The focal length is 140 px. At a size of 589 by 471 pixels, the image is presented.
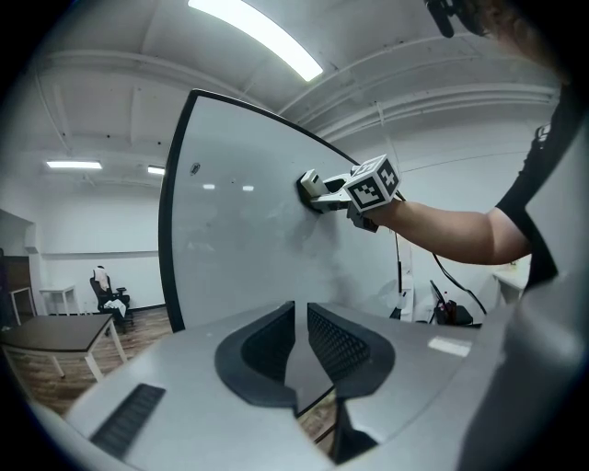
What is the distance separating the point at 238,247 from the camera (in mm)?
235

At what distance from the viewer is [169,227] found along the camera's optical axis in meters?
0.168

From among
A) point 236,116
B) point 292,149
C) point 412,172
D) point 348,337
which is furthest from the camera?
point 412,172

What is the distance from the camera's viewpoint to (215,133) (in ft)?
0.727

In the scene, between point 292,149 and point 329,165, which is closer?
point 292,149

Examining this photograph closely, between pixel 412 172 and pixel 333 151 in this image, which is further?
pixel 412 172

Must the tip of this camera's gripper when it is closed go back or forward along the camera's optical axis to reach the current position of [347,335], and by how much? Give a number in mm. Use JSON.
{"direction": "back", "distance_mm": 47}

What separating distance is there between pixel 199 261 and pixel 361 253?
51.7 centimetres

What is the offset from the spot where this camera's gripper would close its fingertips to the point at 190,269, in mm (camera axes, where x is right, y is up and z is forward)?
(-171, -1, 72)

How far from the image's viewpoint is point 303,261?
323mm

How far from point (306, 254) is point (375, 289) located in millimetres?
464

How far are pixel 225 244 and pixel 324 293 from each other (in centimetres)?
27.6

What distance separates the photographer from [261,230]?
268 millimetres

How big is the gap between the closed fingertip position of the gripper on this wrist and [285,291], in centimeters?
18.9

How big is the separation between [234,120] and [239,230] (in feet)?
0.837

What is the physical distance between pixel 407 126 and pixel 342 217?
2265 millimetres

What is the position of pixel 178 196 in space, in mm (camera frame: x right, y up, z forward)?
(-189, 60, 179)

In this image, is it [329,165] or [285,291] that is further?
[329,165]

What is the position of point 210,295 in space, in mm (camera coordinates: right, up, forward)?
(-140, -100, 194)

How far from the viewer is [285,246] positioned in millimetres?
298

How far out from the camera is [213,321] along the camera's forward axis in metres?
0.189

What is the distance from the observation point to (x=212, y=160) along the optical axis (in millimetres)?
217

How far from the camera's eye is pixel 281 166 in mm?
316

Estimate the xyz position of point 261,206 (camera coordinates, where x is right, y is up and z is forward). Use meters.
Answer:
(-0.070, 0.056, 0.273)

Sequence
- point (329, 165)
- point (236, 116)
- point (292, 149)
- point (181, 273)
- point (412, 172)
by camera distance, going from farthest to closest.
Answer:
point (412, 172)
point (329, 165)
point (292, 149)
point (236, 116)
point (181, 273)

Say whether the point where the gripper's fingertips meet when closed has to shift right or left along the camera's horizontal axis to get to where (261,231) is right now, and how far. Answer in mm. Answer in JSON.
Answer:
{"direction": "left", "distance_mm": 76}

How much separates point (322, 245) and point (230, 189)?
0.854 ft
